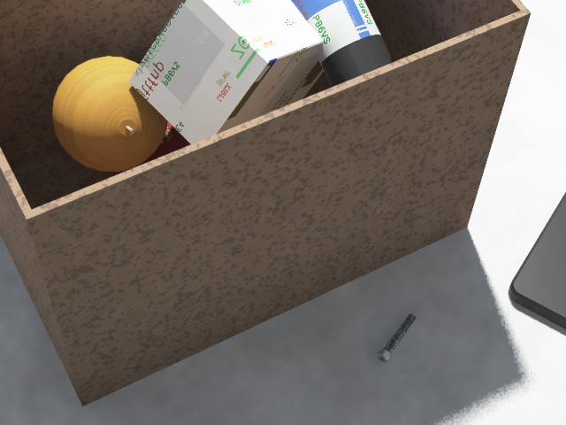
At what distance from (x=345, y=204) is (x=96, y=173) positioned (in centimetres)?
22.1

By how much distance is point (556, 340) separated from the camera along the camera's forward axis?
75.9 centimetres

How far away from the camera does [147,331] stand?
0.689 m

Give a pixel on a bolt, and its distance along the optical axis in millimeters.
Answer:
[395,339], 748 millimeters

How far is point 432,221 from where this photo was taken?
772 millimetres

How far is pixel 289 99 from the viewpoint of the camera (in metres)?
0.745

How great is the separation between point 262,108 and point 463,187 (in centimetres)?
15.2

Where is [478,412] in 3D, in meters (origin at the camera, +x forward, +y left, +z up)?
(0.729, -0.127, -0.130)

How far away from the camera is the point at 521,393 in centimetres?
73.7

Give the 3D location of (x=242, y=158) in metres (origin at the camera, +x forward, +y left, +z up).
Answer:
(0.594, 0.021, 0.029)

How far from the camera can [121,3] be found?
0.746 m

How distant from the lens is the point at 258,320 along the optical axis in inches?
29.77

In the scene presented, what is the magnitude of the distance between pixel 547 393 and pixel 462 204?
14.0 centimetres

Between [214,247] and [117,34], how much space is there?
0.649ft

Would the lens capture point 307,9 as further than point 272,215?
Yes

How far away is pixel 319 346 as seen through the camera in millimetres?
752

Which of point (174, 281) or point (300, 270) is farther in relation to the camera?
point (300, 270)

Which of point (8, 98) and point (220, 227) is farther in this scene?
point (8, 98)
